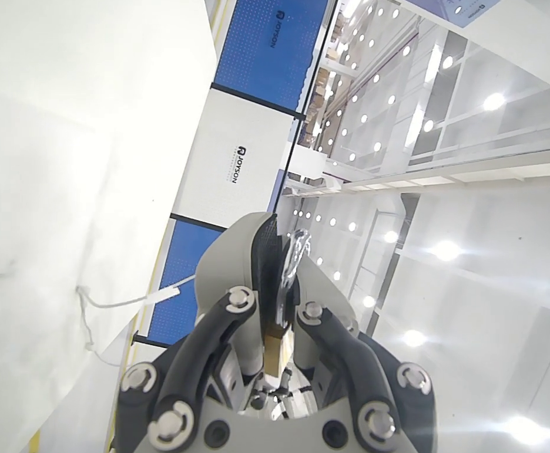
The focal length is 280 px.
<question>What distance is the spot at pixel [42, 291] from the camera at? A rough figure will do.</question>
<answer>about 0.24 m</answer>
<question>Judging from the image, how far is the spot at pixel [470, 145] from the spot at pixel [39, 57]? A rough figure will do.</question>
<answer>about 6.23 m</answer>
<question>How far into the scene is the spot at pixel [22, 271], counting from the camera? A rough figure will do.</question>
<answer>about 0.21 m</answer>
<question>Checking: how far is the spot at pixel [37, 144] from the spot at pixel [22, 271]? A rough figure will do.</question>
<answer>about 0.10 m</answer>
